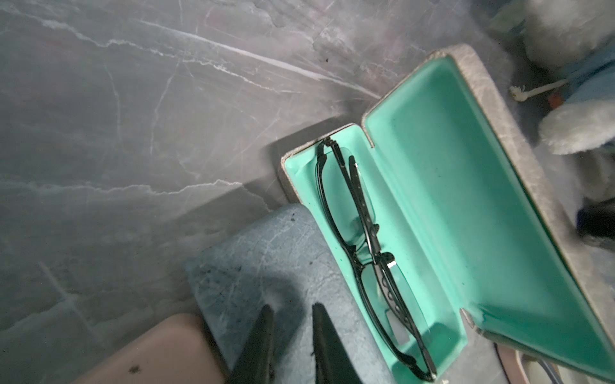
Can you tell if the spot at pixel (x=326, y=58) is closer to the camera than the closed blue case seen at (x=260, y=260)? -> no
